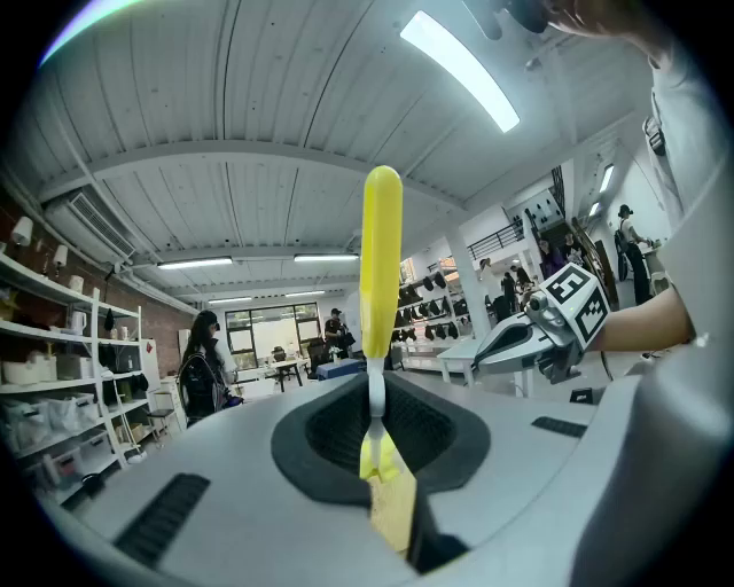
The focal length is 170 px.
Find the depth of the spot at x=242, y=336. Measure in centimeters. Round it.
Approx. 481 centimeters.

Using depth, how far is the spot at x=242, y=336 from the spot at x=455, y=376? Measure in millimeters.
Approx. 6041 millimeters.

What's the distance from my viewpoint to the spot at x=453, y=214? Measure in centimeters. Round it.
Approx. 293 centimeters.

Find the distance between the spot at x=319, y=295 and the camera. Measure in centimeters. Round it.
Approx. 543 centimeters.

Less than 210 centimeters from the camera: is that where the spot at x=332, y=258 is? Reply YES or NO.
NO.

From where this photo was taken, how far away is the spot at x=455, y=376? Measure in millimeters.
Approx. 2616 millimeters.

